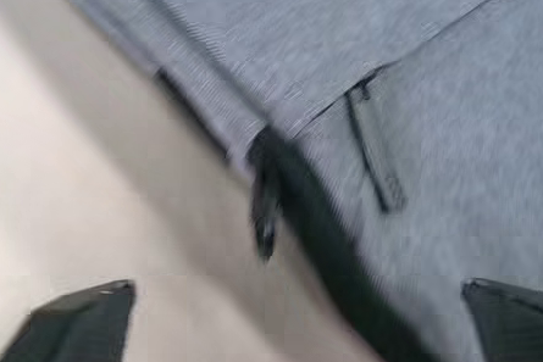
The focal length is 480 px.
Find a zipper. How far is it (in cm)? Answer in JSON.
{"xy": [366, 124], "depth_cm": 12.4}
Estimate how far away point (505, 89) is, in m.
0.14
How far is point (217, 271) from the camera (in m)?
0.14
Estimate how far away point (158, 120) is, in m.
0.15
